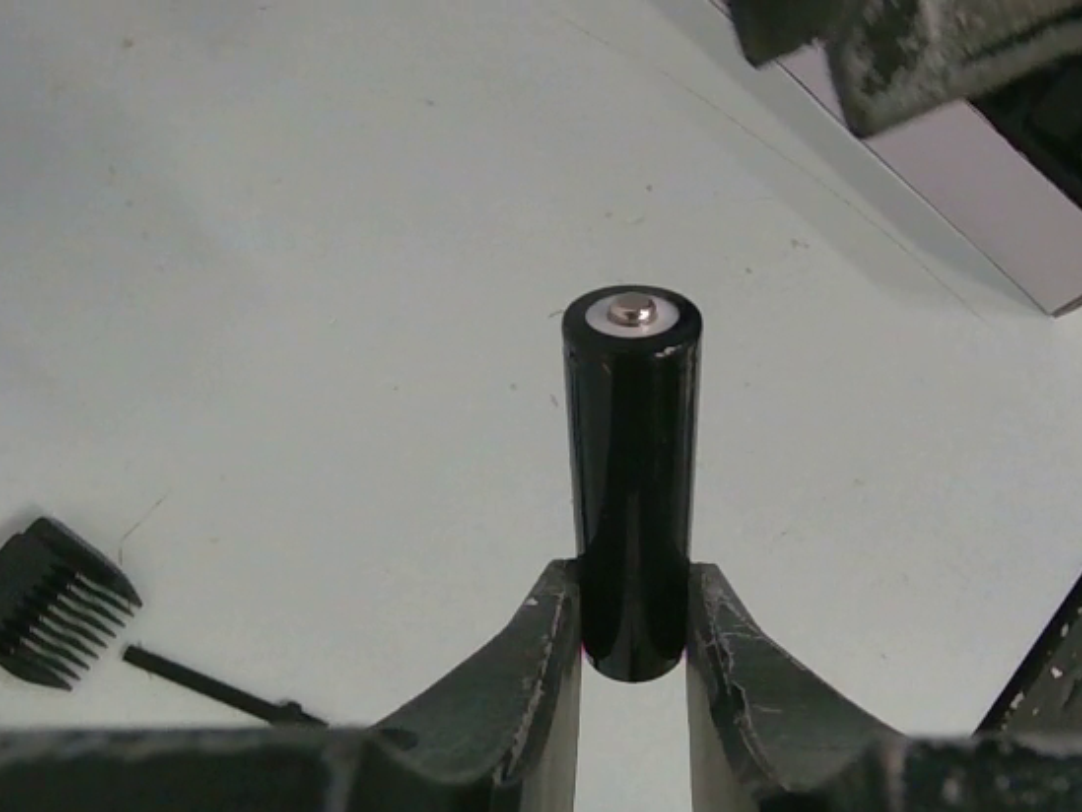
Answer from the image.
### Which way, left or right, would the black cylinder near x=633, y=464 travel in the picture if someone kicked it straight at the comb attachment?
left

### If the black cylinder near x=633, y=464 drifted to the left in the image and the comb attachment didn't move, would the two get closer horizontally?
yes

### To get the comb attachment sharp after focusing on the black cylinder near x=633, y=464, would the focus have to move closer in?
no

